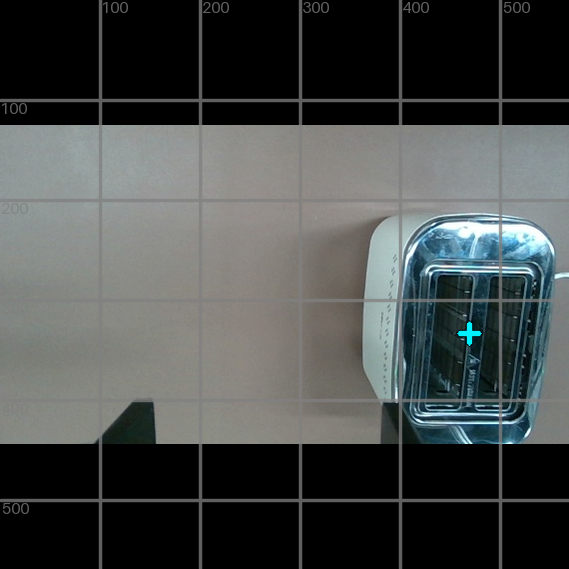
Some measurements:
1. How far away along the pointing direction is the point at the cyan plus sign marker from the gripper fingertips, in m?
Approx. 0.216 metres.
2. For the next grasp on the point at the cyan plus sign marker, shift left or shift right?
That's right.
